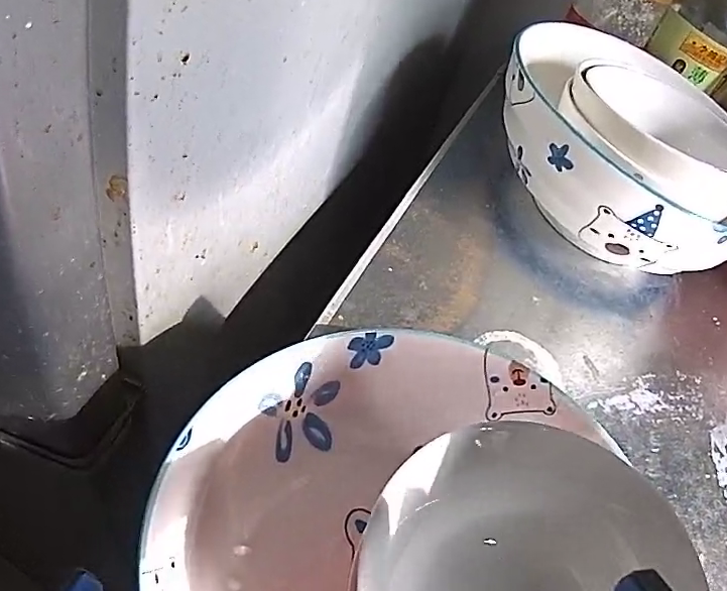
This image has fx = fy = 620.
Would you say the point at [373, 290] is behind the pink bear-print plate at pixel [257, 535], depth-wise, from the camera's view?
yep
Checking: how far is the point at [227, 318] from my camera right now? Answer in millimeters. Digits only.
343
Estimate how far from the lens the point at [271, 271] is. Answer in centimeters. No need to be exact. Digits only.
38
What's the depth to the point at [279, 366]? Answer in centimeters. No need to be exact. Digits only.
21
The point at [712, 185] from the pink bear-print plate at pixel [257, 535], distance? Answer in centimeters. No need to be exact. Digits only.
28
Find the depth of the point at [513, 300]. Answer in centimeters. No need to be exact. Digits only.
34
